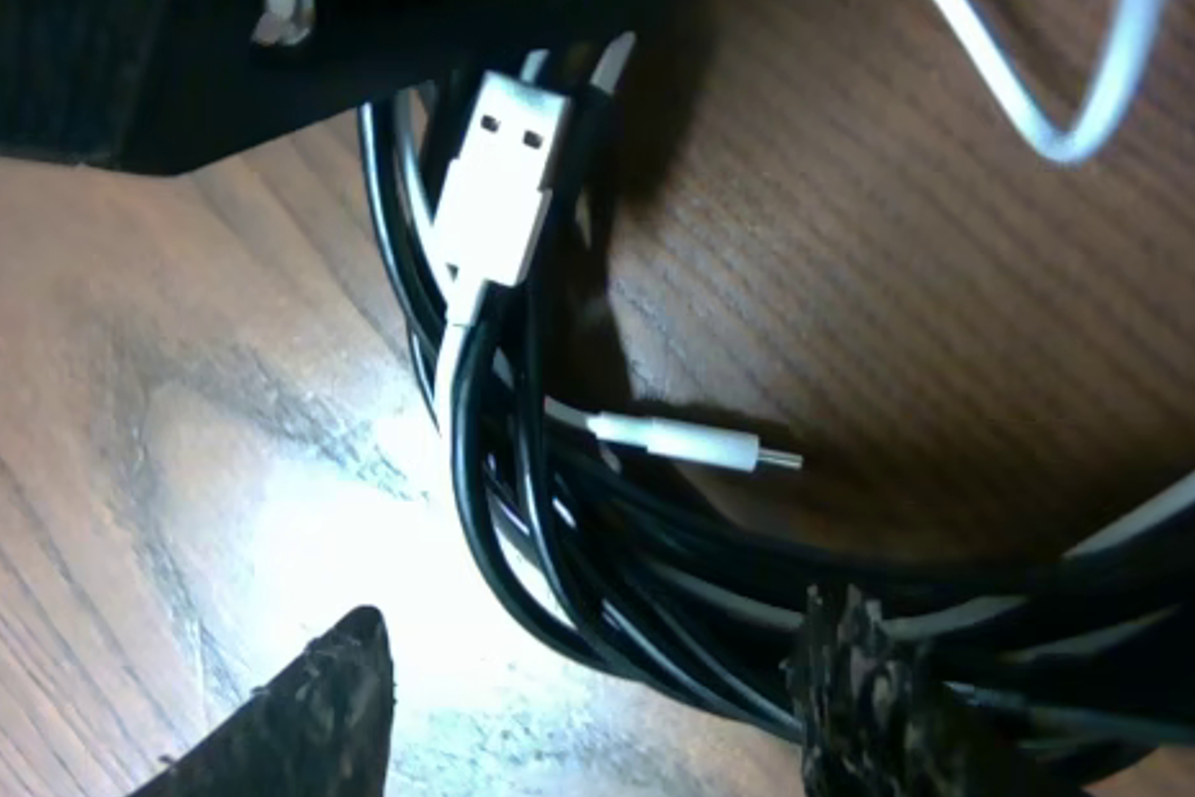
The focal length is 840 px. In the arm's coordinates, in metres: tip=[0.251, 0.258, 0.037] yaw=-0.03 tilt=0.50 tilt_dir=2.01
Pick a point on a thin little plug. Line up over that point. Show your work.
Thin little plug: at (718, 451)
Where the gripper would land: (627, 617)
Error right in the image ≈ 0.012 m
Error up in the image ≈ 0.024 m
Image right, in the arm's axes = (cos(yaw), sin(yaw)) = (cos(-0.03), sin(-0.03)) = (1.000, -0.030)
Image up, in the arm's axes = (-sin(yaw), cos(yaw)) = (0.030, 1.000)
Move = error right × image right + error up × image up = 0.012 × (1.000, -0.030) + 0.024 × (0.030, 1.000) = (0.013, 0.024) m
Target = tip + move = (0.251, 0.258) + (0.013, 0.024) = (0.264, 0.282) m
Length of the move = √(0.013² + 0.024²) = 0.027 m
Already lined up (within 0.02 m)? 0.027 ≥ 0.02, so no
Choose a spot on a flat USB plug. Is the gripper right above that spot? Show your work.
Flat USB plug: at (507, 158)
Where the gripper would land: (627, 617)
Error right in the image ≈ -0.014 m
Error up in the image ≈ 0.066 m
Image right, in the arm's axes = (cos(yaw), sin(yaw)) = (cos(-0.03), sin(-0.03)) = (1.000, -0.030)
Image up, in the arm's axes = (-sin(yaw), cos(yaw)) = (0.030, 1.000)
Move = error right × image right + error up × image up = -0.014 × (1.000, -0.030) + 0.066 × (0.030, 1.000) = (-0.012, 0.066) m
Target = tip + move = (0.251, 0.258) + (-0.012, 0.066) = (0.239, 0.324) m
Length of the move = √((-0.012)² + 0.066²) = 0.067 m
Lined up (within 0.02 m)? 0.067 ≥ 0.02, so no
